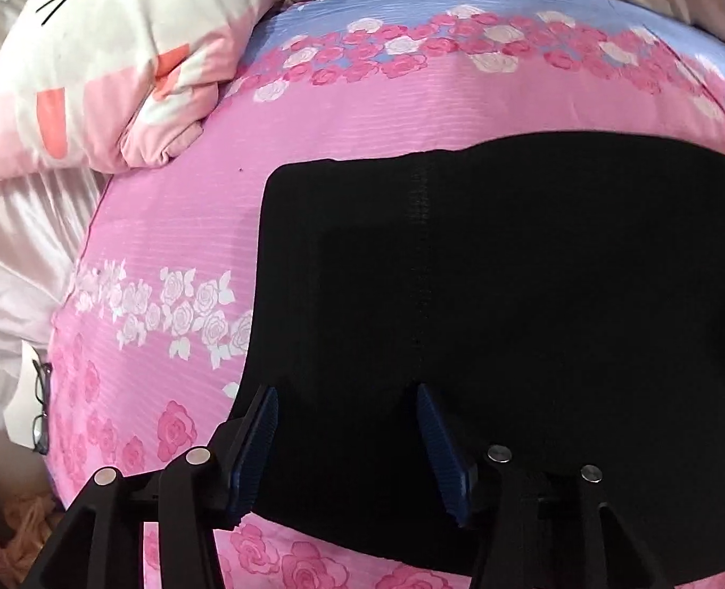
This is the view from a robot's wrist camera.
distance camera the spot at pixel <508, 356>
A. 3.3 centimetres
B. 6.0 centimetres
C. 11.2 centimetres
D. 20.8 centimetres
C
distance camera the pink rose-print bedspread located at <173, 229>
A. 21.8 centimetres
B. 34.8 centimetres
A
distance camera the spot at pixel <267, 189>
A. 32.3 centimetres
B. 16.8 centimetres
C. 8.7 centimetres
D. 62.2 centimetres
B
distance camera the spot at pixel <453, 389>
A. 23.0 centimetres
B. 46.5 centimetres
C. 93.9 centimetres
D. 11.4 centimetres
D
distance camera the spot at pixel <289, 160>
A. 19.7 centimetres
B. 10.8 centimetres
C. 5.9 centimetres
A
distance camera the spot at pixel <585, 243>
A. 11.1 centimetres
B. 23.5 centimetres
A
